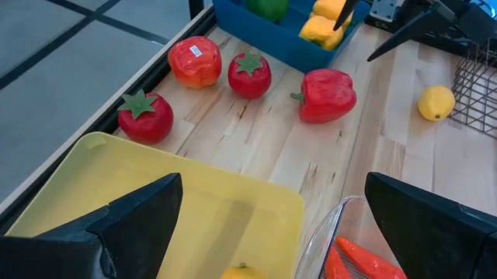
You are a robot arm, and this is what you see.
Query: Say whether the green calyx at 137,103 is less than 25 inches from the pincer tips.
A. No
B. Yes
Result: B
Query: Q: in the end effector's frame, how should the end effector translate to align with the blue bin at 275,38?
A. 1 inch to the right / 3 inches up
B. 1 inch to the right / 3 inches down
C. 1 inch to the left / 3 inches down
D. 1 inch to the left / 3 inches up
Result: A
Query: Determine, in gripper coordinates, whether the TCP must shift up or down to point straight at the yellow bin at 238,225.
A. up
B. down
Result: B
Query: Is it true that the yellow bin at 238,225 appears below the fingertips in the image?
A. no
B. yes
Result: B
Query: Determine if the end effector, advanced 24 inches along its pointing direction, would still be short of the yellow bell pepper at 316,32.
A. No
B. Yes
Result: A
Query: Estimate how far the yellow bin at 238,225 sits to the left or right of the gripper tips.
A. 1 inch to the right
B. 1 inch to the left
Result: B
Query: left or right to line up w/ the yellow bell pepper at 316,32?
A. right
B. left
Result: A
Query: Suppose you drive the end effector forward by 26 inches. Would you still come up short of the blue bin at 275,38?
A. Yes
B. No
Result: B
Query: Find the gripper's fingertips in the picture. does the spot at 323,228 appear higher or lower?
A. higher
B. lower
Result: B
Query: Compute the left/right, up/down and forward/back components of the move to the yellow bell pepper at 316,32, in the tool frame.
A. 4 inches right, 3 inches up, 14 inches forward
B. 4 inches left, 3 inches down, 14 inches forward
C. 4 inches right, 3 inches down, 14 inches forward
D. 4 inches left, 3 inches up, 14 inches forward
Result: A
